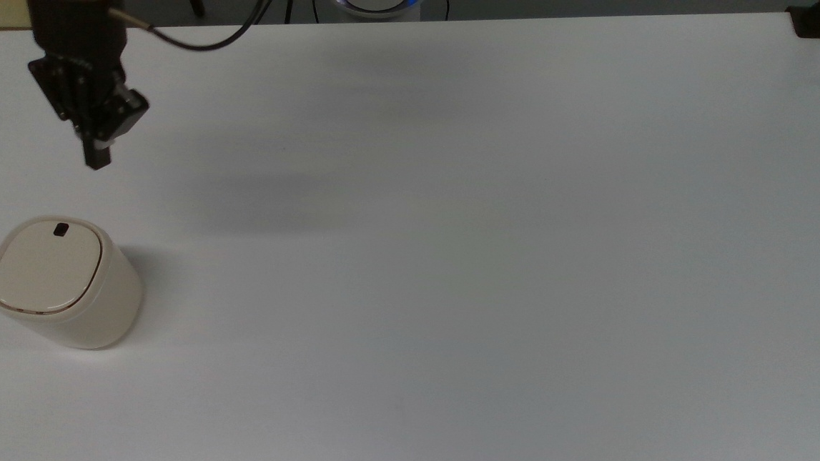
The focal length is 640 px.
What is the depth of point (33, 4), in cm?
51.5
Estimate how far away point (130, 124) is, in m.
0.598
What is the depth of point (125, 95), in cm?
57.1
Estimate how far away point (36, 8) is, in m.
0.515
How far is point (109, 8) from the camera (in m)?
0.536
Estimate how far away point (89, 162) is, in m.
0.631
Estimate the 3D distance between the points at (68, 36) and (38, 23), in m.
0.026
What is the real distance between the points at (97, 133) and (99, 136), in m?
0.009
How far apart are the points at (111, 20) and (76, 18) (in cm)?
2.9
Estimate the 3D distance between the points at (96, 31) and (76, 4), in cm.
2.4
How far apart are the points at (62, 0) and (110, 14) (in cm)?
3.6
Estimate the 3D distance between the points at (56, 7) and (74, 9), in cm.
1.3
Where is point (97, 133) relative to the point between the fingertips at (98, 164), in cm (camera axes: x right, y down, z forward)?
1.8, -2.4, -3.6
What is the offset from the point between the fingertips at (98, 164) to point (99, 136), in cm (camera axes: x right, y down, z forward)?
2.3, -2.0, -4.2
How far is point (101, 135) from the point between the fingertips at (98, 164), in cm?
5.8
